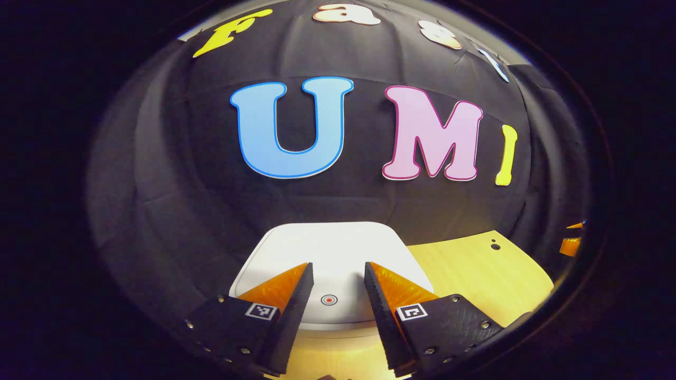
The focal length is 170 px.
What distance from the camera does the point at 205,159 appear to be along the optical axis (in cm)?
42.1

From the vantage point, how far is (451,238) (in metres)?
0.615

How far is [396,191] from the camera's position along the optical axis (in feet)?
1.613

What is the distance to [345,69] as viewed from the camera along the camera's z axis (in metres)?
0.337

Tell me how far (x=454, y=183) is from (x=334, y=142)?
16.61 inches

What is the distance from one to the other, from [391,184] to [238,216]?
1.756ft

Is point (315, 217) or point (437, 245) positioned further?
point (437, 245)

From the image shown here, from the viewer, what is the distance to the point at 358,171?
463 mm

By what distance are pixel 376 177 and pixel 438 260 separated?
445mm

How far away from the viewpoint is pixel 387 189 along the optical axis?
19.24 inches

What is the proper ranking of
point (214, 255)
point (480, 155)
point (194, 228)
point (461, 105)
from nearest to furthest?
point (461, 105)
point (480, 155)
point (194, 228)
point (214, 255)

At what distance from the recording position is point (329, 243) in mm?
237

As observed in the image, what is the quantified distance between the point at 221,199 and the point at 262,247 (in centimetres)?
41.3

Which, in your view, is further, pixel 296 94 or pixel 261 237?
pixel 261 237

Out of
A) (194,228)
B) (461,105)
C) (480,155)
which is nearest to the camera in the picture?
(461,105)

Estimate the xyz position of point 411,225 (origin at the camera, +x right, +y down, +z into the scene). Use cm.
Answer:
(26.9, 13.0, 56.4)

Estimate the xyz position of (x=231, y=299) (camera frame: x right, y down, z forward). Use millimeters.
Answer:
(-62, 70, 65)

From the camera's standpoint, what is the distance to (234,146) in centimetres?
40.8

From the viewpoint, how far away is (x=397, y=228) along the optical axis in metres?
0.567

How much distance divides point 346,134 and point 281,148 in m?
0.176

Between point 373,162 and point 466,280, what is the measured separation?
0.559 m

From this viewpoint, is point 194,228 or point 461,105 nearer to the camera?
point 461,105

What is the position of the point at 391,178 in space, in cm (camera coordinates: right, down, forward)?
(15.3, -5.0, 46.8)
